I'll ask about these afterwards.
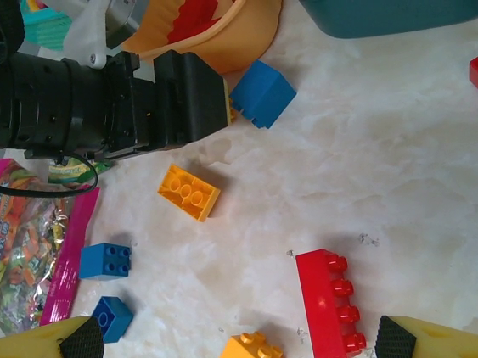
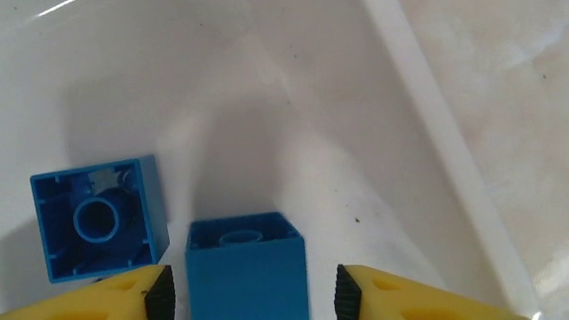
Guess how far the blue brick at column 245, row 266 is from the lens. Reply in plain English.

Its depth is about 0.102 m.

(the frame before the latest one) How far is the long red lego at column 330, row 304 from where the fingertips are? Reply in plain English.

It's 0.115 m.

